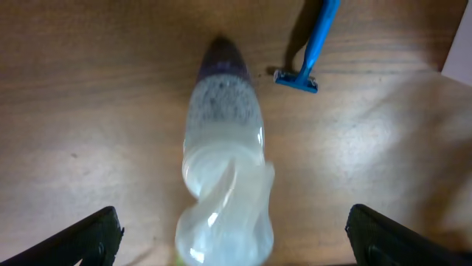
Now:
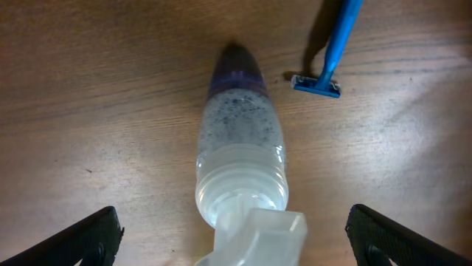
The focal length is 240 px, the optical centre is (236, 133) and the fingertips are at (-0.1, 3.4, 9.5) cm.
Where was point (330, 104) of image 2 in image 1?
[308, 99]
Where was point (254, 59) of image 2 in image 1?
[240, 52]
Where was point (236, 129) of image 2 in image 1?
[221, 110]
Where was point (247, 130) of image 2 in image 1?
[231, 111]
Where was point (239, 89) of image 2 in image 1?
[225, 74]
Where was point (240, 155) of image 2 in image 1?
[224, 132]
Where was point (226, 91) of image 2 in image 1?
[214, 75]
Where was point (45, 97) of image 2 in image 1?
[32, 80]
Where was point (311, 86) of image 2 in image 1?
[292, 80]
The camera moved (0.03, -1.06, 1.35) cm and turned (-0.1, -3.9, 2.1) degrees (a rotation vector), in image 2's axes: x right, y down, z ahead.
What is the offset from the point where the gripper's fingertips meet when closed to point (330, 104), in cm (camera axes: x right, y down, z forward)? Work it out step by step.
In image 1: (308, 99)
Lens distortion: small
Without the rotation = (308, 99) rotated by (0.1, 3.9, -2.1) degrees = (325, 95)
Parallax in y = 95 - 104 = -9 px, too small to triangulate
Depth by eye ~ 21.6 cm
Right of the camera = (x - centre x) * depth / focal length = (330 - 236) * 21.6 / 240 = 8.5 cm
Down from the camera = (y - centre y) * depth / focal length = (104 - 133) * 21.6 / 240 = -2.6 cm
Offset = (right, down, depth) - fingertips = (8.5, -2.6, 21.6) - (-0.1, 3.4, 9.5) = (8.6, -6.0, 12.1) cm
Between the fingers? no
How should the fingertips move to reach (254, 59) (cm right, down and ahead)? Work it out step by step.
In image 1: (240, 52)
Lens distortion: small
Without the rotation = (240, 52) rotated by (0.1, 3.9, -2.1) degrees = (253, 51)
Parallax in y = 51 - 59 = -8 px, too small to triangulate
Depth by eye ~ 19.6 cm
Right of the camera = (x - centre x) * depth / focal length = (254 - 236) * 19.6 / 240 = 1.5 cm
Down from the camera = (y - centre y) * depth / focal length = (59 - 133) * 19.6 / 240 = -6.0 cm
Offset = (right, down, depth) - fingertips = (1.5, -6.0, 19.6) - (-0.1, 3.4, 9.5) = (1.6, -9.4, 10.1) cm
Between the fingers? no
